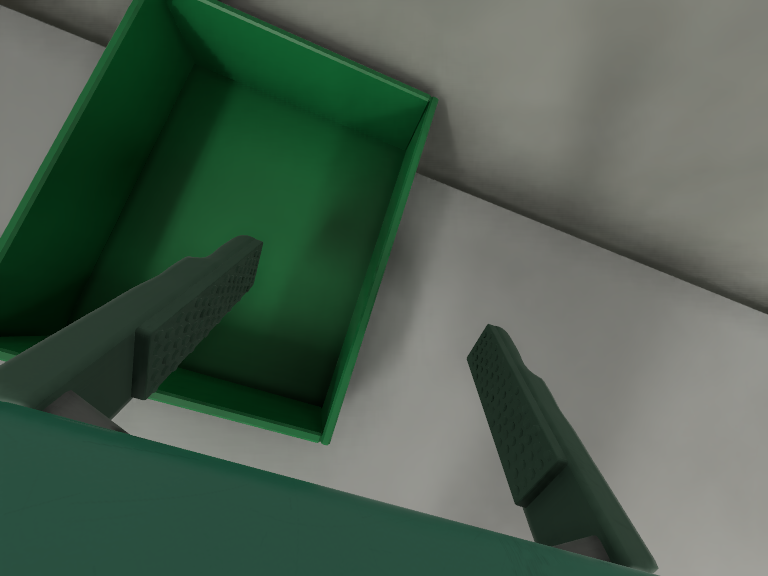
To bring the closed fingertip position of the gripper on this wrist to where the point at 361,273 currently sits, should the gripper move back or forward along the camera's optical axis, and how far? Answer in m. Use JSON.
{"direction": "forward", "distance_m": 0.043}

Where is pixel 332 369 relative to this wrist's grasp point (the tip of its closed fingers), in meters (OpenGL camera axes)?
(-0.024, -0.038, -0.033)

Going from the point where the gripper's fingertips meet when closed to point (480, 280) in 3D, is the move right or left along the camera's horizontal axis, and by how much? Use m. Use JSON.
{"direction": "right", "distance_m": 0.067}

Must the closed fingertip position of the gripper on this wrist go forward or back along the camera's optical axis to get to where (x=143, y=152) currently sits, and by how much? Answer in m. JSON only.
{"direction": "forward", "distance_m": 0.024}

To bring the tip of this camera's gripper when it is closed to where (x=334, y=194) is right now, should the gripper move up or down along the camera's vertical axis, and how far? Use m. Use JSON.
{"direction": "up", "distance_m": 0.063}

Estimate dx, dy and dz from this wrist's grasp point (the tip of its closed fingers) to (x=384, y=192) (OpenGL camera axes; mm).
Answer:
(5, 66, -52)

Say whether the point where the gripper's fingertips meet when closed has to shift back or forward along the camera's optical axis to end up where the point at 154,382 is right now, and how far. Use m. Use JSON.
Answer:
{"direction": "back", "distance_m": 0.064}

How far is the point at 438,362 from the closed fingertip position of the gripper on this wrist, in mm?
73

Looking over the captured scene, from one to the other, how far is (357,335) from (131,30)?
0.536ft

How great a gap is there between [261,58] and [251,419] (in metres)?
0.17

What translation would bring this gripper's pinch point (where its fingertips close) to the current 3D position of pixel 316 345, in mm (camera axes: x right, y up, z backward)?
(-32, -24, -33)

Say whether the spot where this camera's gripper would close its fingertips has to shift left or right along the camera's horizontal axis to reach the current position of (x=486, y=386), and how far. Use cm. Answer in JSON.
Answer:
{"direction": "right", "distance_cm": 4.7}

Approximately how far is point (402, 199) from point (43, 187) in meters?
0.14

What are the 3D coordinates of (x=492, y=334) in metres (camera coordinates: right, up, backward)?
(0.048, -0.020, -0.141)

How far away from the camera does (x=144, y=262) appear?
168 mm

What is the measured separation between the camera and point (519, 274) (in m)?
0.21

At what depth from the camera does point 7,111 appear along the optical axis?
168mm

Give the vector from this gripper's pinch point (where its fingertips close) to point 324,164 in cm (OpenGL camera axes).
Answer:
(-3.1, 8.2, -4.7)

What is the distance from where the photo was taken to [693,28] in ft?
0.36

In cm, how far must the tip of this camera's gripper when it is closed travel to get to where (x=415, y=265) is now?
6.4
